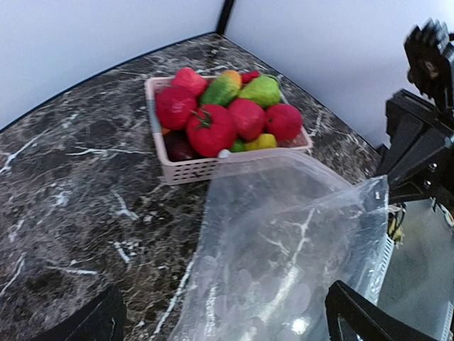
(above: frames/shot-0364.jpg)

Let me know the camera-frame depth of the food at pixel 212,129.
34.8 centimetres
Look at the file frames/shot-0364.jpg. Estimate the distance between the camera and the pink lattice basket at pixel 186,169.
38.5 centimetres
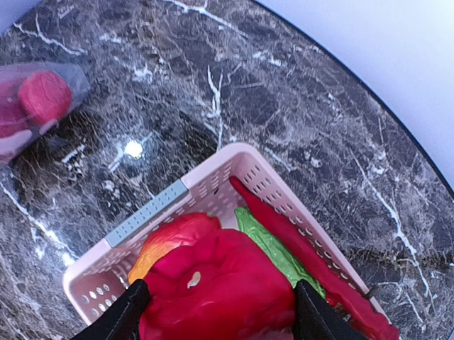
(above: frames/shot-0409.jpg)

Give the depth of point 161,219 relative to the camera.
20.2 centimetres
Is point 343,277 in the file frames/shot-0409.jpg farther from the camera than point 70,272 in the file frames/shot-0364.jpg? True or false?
false
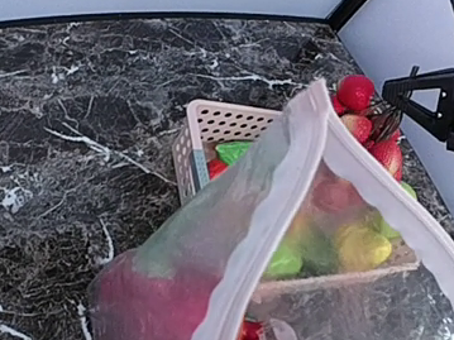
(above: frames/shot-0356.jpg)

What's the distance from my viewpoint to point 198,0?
69.0 centimetres
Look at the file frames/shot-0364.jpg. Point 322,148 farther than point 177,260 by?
22.9 centimetres
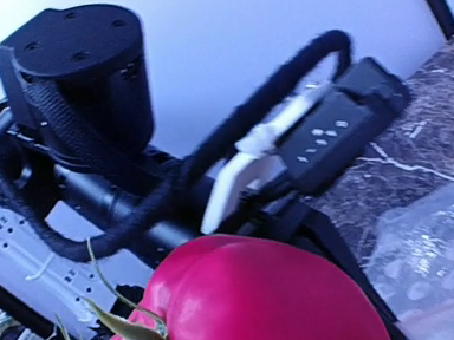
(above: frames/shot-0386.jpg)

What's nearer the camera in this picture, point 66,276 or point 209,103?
point 66,276
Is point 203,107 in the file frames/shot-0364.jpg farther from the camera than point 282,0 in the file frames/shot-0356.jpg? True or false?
false
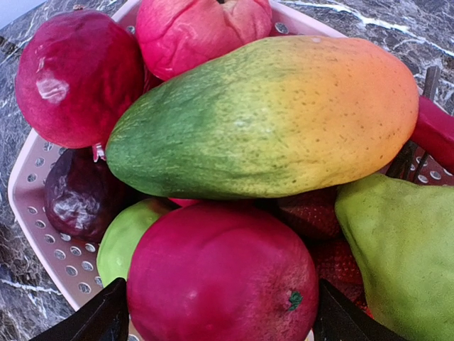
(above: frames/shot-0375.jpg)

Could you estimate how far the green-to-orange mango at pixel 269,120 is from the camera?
5.5 centimetres
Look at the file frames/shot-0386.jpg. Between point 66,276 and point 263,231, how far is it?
36.3 centimetres
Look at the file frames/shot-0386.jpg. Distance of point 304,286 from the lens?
7.4 centimetres
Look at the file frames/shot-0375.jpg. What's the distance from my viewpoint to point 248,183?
6.9 centimetres
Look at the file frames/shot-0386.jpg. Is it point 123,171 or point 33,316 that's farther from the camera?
point 33,316
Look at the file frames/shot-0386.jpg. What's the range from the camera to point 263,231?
16.9 centimetres
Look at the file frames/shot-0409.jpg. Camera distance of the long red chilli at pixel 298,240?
19.9 centimetres
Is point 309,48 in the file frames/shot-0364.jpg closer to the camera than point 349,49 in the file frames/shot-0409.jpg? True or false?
false
